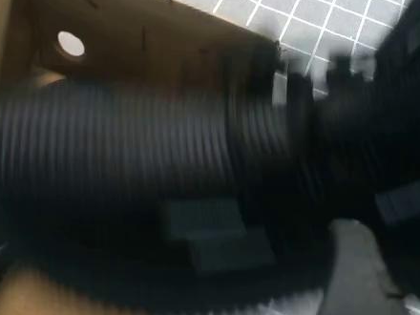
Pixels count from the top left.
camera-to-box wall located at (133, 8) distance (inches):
17
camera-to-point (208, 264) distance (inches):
7
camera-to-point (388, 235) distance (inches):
7
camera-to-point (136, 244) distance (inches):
7
